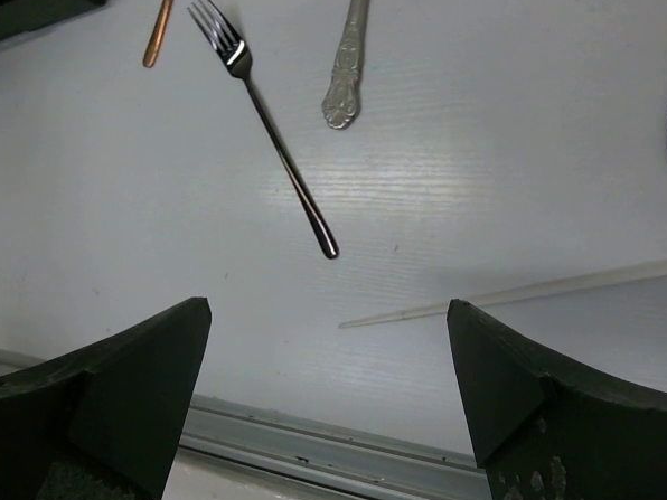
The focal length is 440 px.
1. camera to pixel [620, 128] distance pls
231 millimeters
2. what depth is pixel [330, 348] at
323 millimeters
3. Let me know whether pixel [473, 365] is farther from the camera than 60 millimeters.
yes
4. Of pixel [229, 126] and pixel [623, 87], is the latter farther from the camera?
no
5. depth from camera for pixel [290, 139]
319 millimeters
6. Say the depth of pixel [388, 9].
278 millimeters
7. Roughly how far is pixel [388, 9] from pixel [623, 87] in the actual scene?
146 millimeters
